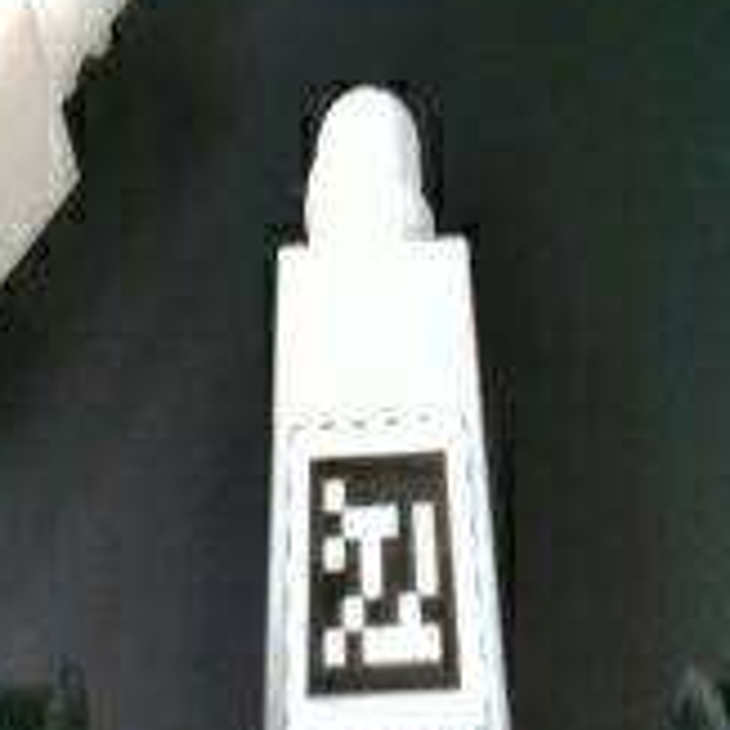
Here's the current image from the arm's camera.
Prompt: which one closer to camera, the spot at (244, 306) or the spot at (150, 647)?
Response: spot at (150, 647)

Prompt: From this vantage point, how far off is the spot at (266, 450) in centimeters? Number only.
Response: 13.6

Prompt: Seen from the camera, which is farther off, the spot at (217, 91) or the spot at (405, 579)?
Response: spot at (217, 91)

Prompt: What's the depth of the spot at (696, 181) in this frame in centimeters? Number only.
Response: 15.7

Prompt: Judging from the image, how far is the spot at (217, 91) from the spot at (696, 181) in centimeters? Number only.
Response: 10.9

